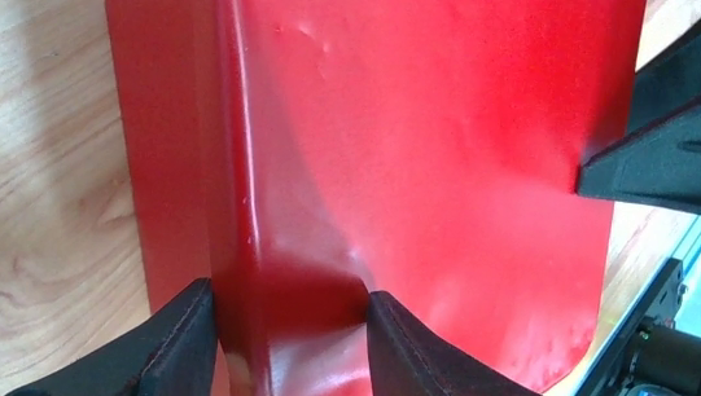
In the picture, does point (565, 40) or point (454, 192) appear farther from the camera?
point (565, 40)

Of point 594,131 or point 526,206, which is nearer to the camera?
point 526,206

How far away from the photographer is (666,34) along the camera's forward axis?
43.5cm

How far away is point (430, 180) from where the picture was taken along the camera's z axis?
0.523ft

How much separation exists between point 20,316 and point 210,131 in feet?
0.292

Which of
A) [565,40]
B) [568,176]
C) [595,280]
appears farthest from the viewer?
[595,280]

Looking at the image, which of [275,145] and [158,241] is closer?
[275,145]

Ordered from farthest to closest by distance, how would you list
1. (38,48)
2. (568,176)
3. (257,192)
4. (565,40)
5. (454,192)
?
(568,176) → (565,40) → (454,192) → (38,48) → (257,192)

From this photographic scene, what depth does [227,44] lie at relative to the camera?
0.110 metres

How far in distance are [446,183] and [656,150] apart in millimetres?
97

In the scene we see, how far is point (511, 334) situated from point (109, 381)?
16.5 cm

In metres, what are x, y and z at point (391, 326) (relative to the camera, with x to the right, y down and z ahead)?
(0.008, 0.026, 0.112)

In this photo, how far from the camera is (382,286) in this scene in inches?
6.09

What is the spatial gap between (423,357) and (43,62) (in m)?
0.124

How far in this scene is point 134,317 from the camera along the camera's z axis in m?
0.179

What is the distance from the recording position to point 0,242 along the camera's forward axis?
14.5 cm

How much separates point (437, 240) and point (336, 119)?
55 millimetres

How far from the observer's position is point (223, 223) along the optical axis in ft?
0.407

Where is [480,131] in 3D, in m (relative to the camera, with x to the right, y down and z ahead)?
(0.038, -0.019, 0.170)

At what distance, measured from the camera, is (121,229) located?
0.169 meters

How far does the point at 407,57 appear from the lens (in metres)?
0.143

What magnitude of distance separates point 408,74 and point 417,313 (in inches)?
2.75

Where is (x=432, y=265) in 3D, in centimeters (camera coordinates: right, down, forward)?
(2.4, 2.0, 16.7)
